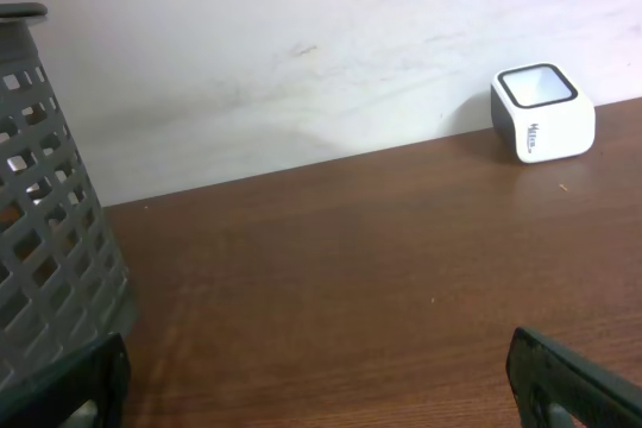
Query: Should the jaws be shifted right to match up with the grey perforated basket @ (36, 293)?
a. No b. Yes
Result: a. No
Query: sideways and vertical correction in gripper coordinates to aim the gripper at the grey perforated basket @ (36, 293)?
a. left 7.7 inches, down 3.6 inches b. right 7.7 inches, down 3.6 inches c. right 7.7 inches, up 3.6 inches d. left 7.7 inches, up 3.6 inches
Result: a. left 7.7 inches, down 3.6 inches
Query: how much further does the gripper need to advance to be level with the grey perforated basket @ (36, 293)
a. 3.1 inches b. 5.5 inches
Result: b. 5.5 inches
